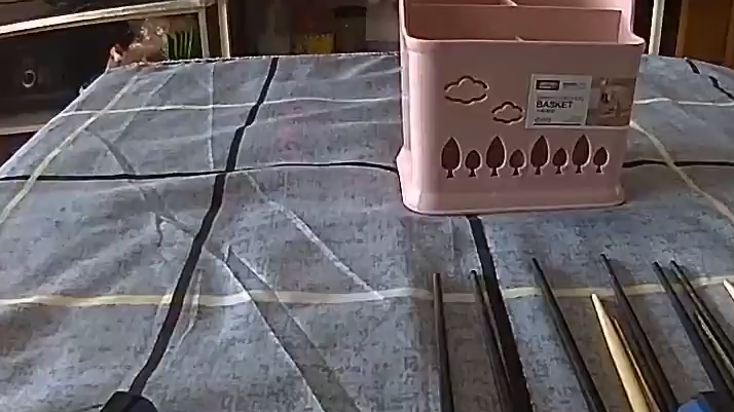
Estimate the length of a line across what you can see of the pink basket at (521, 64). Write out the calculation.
True span ≈ 14.5 cm
Opposite edges: (402, 90), (634, 90)
Span in the image = 634 − 402 = 232 px
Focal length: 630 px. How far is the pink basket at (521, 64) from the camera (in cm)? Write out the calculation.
Depth = focal length × true span / span in the image = 630 × 14.5 / 232 = 39.4 cm
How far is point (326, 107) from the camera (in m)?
0.555
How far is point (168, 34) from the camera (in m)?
1.369
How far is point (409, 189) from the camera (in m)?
0.413
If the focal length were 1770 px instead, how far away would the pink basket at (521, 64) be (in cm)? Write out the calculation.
Depth = focal length × true span / span in the image = 1770 × 14.5 / 232 = 110.6 cm
